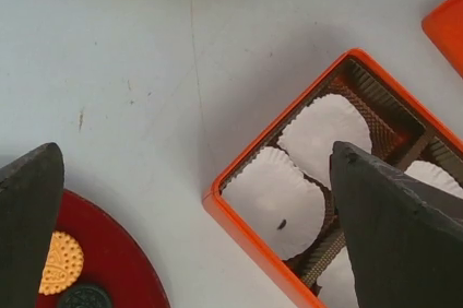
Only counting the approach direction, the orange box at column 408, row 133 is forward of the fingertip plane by 17.6 cm.
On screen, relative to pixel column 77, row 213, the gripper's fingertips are higher.
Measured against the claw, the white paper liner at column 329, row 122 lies right.
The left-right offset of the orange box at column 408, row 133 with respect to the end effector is 20.1 cm to the right.
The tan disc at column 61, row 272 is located 27.7 cm from the end effector's fingertips.
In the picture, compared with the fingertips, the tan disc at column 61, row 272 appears lower.
